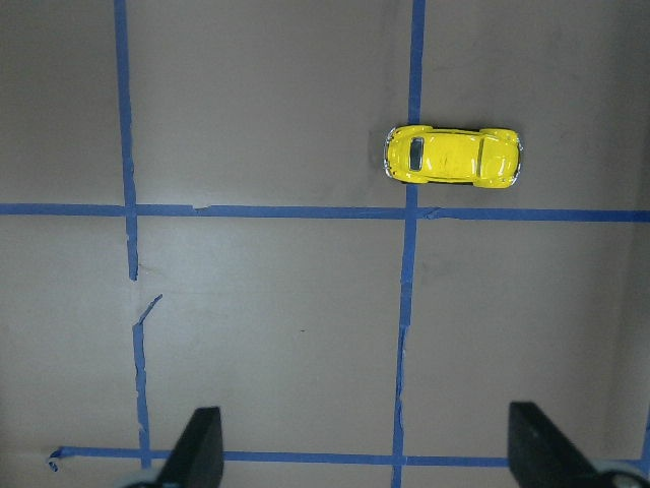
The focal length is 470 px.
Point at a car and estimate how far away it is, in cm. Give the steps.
Location: (420, 153)
Opposite edges: (384, 153), (520, 159)
Size in the image = √((520 − 384)² + (159 − 153)²) = 136 px
Actual size ≈ 10.9 cm
Distance = focal length × actual size / size in the image = 470 × 10.9 / 136 = 37.7 cm
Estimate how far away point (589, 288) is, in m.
0.422
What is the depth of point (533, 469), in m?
0.127
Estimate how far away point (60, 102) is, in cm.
39.9
